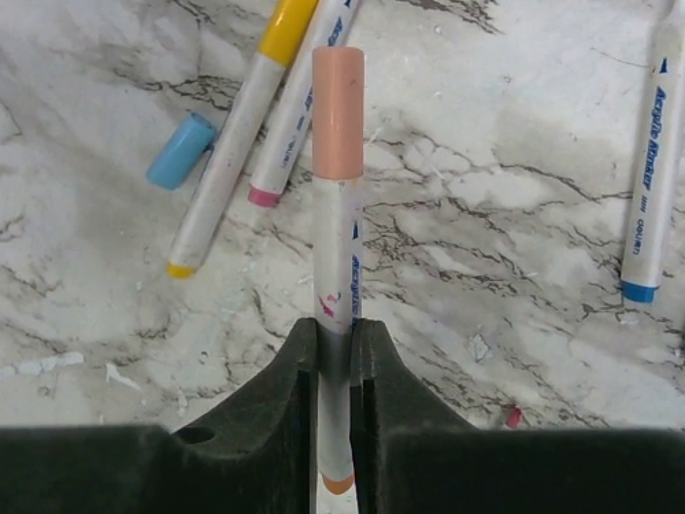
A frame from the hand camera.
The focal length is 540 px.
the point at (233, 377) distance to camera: 9.1 inches.
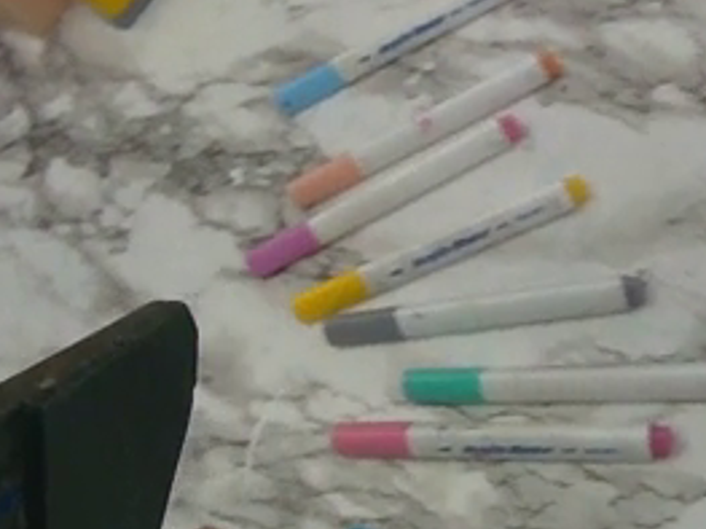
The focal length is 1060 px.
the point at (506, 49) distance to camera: 17.4 inches.
